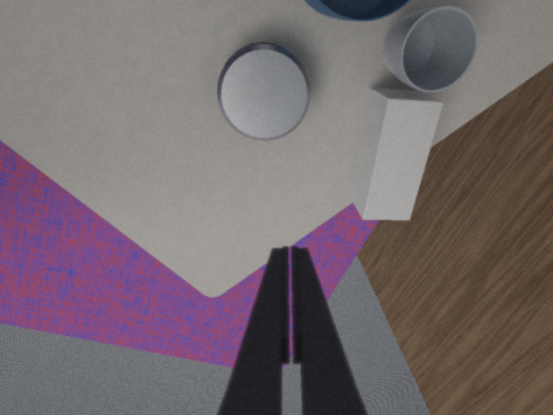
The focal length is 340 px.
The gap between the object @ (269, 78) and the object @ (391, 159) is 6.5 cm.
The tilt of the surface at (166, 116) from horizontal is 0°.
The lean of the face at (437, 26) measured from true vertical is 12°.
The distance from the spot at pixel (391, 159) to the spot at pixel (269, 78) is 13.7 cm.
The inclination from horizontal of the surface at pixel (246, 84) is 0°.
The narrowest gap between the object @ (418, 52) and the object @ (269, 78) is 7.3 cm.
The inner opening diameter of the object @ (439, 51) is 6.0 cm.
